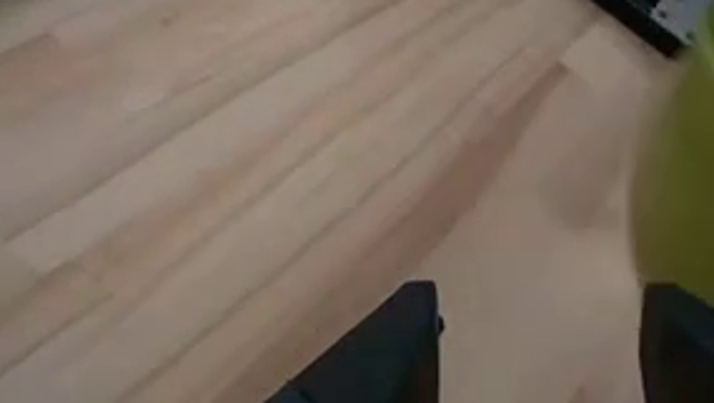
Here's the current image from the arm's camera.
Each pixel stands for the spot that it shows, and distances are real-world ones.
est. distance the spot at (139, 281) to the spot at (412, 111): 22 cm
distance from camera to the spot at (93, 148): 43 cm
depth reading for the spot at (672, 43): 70 cm
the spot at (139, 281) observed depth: 39 cm
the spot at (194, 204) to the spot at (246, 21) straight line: 16 cm
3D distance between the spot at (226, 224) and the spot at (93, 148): 8 cm
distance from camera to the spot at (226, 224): 43 cm
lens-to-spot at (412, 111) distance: 53 cm
